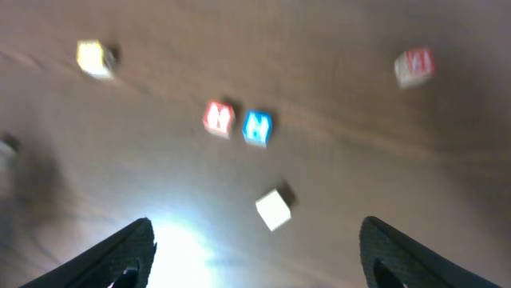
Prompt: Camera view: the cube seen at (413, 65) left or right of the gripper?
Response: Compared with the jaws, the cube seen at (413, 65) is off to the right.

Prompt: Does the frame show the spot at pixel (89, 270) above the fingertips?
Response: No.

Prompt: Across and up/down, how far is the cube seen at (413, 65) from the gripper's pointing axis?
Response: To line the gripper up with the cube seen at (413, 65) in its own frame, it should move 0.196 m right and 0.027 m up.

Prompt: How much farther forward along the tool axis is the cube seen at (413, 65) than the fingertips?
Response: The approach depth from the fingertips to the cube seen at (413, 65) is about 0.256 m.

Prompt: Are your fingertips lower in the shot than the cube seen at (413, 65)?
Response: Yes.

